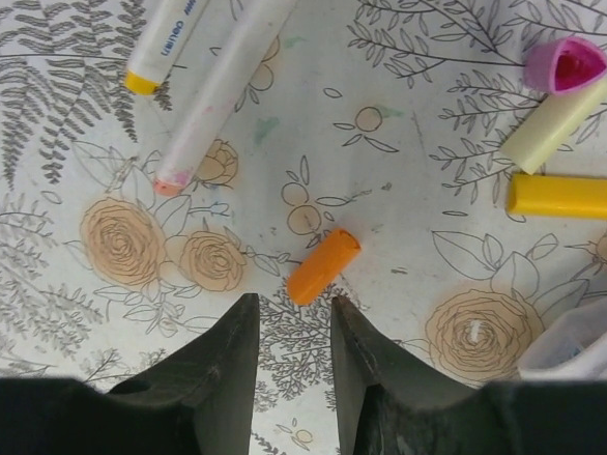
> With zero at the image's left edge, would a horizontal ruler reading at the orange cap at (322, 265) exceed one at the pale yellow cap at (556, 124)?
No.
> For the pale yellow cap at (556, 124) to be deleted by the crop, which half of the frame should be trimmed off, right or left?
Right.
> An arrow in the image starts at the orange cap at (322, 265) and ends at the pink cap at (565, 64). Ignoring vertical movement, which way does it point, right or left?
Right.
